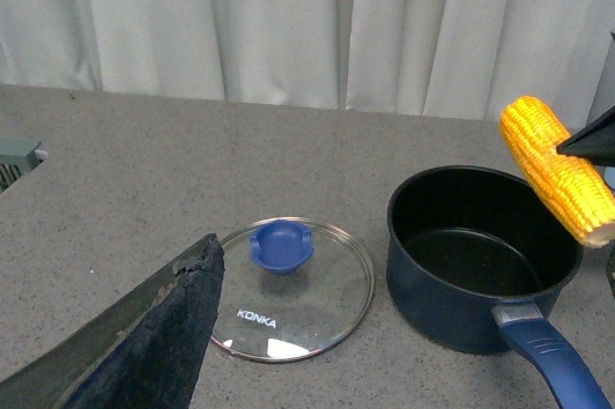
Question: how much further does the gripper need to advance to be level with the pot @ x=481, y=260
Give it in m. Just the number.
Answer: 0.283

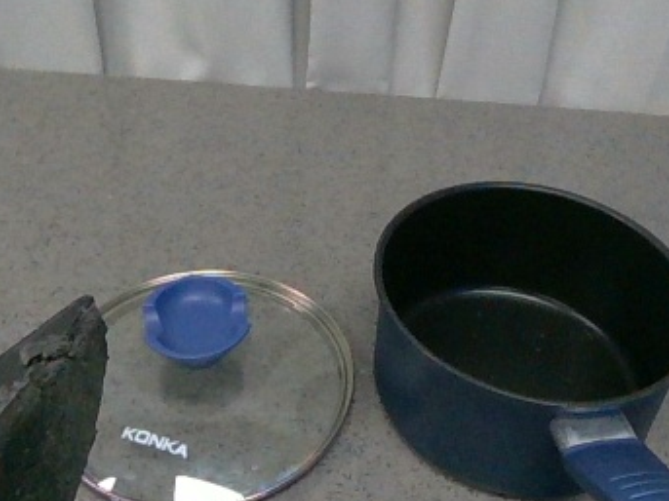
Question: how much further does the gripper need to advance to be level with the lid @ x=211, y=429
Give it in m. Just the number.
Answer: 0.211

